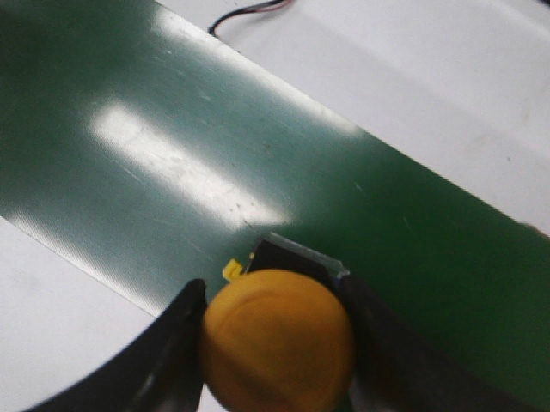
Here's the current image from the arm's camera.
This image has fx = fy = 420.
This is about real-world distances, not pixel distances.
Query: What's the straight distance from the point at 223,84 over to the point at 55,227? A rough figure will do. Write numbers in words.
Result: Twelve centimetres.
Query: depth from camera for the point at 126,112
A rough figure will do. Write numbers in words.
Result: Twenty-four centimetres.
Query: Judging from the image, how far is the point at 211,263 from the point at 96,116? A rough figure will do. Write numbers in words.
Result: Ten centimetres.
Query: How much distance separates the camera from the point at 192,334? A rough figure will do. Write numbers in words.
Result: Nine centimetres.
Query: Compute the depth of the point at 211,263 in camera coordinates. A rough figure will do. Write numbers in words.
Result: Twenty-three centimetres.
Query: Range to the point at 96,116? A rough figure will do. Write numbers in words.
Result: Twenty-four centimetres.
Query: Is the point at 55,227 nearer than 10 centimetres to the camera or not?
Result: No.
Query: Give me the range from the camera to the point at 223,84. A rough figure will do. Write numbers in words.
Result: Twenty-four centimetres.
